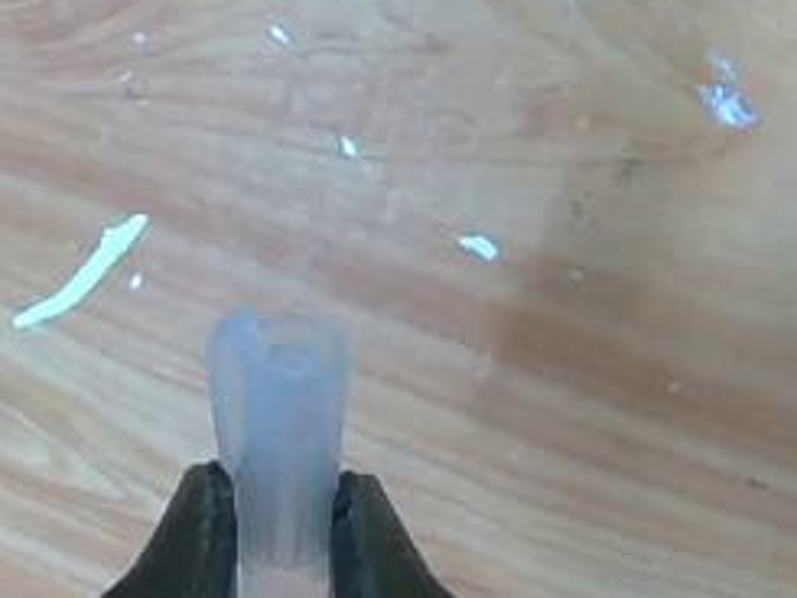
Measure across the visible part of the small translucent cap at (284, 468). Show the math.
True size ≈ 1.3 cm
Edges: (226, 468), (339, 468)
Apparent size = 339 - 226 = 113 px
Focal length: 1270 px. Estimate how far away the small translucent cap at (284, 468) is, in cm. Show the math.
Depth = focal length * true size / apparent size = 1270 * 1.3 / 113 = 14.6 cm
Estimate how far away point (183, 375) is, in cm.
22.4
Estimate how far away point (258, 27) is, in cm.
20.5
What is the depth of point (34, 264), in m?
0.229
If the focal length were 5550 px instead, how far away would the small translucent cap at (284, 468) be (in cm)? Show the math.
Depth = focal length * true size / apparent size = 5550 * 1.3 / 113 = 63.8 cm
